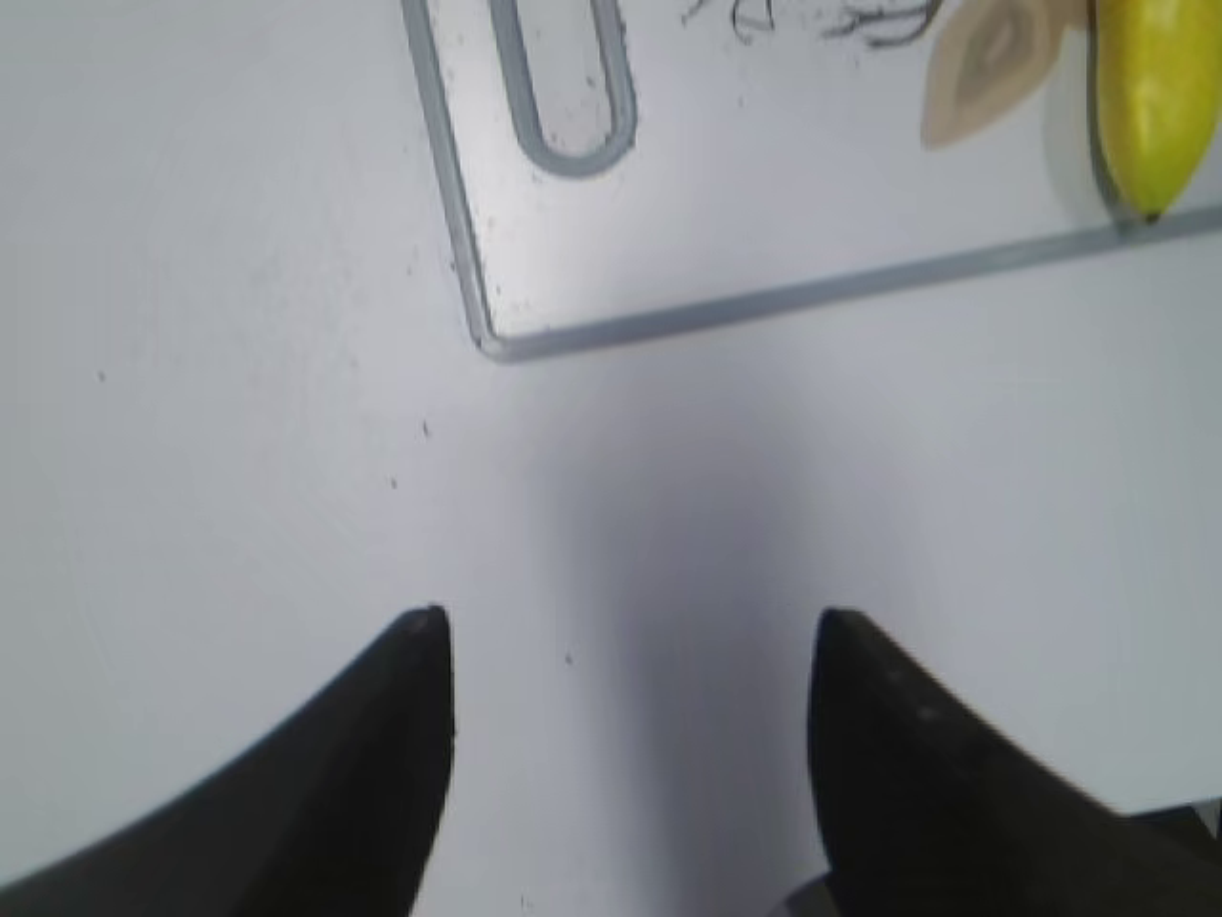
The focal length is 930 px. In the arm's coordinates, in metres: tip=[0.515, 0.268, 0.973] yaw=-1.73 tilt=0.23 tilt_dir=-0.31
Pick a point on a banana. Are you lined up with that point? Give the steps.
Banana: at (1159, 46)
Going straight down, the gripper lands at: (603, 448)
Error right in the image ≈ 0.159 m
Error up in the image ≈ 0.124 m
Image right, in the arm's axes = (cos(yaw), sin(yaw)) = (cos(-1.73), sin(-1.73)) = (-0.159, -0.987)
Image up, in the arm's axes = (-sin(yaw), cos(yaw)) = (0.987, -0.159)
Move = error right · image right + error up · image up = 0.159 · (-0.159, -0.987) + 0.124 · (0.987, -0.159) = (0.097, -0.177) m
Goal = tip + move = (0.515, 0.268) + (0.097, -0.177) = (0.612, 0.091) m
Length of the move = √(0.097² + (-0.177)²) = 0.202 m
Lined up (within 0.02 m)? 0.202 ≥ 0.02, so no
